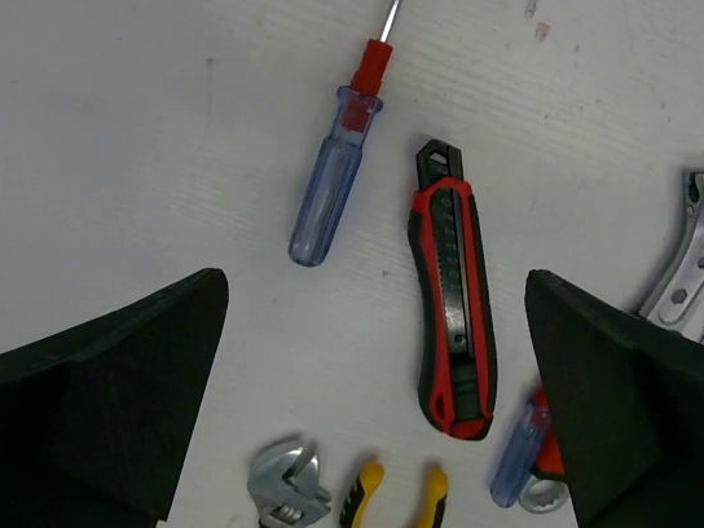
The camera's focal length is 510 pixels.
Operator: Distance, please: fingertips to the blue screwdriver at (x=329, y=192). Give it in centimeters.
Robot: 8.1 centimeters.
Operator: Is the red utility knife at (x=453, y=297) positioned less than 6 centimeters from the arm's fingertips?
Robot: No.
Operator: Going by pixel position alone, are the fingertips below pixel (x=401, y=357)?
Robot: No.
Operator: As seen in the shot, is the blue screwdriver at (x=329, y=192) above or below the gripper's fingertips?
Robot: Above.
